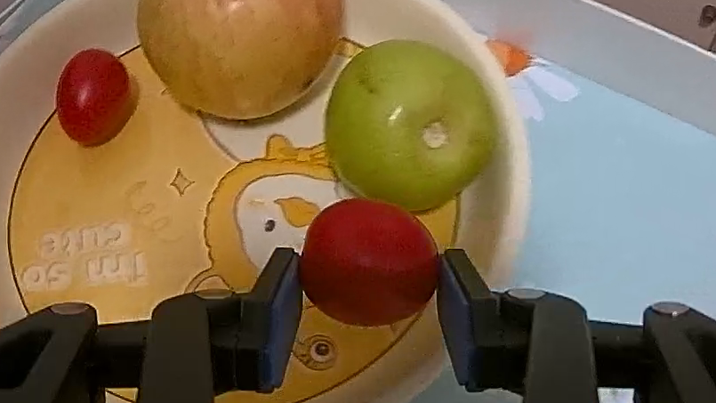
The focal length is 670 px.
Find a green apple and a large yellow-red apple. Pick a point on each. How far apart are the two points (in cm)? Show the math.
Green apple: pixel (414, 124), depth: about 19.2 cm
Large yellow-red apple: pixel (242, 20), depth: about 20.2 cm
Difference in the image plane: about 6.1 cm
Depth difference = 20.2 - 19.2 = 1.0 cm
Total distance = sqrt(difference in the image plane^2 + depth difference^2) = sqrt(6.1^2 + 1.0^2) = 6.2 cm
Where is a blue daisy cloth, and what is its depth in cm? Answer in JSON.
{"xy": [667, 202], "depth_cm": 22.7}
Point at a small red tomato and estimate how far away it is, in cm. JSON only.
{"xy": [95, 97], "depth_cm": 22.7}
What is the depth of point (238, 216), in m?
0.223
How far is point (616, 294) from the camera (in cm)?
20.7
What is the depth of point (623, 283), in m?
0.209
